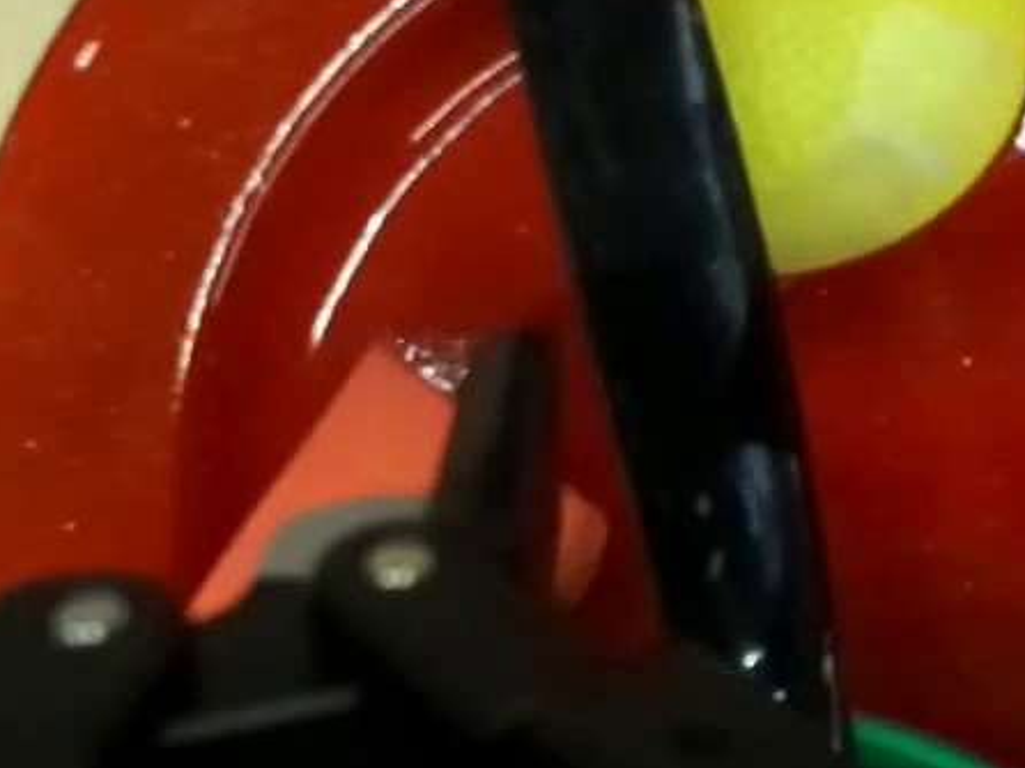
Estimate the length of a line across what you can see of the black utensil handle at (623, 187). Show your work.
Actual span: about 2.0 cm
Edges: (552, 205), (743, 157)
Span in the image = sqrt((743 - 552)^2 + (205 - 157)^2) = 197 px
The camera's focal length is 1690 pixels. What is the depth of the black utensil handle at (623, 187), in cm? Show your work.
Distance = focal length * actual span / span in the image = 1690 * 2.0 / 197 = 17.2 cm
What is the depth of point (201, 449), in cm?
24.2
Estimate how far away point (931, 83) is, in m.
0.205
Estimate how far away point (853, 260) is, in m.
0.216
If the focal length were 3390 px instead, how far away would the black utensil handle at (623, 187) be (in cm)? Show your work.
Distance = focal length * actual span / span in the image = 3390 * 2.0 / 197 = 34.4 cm
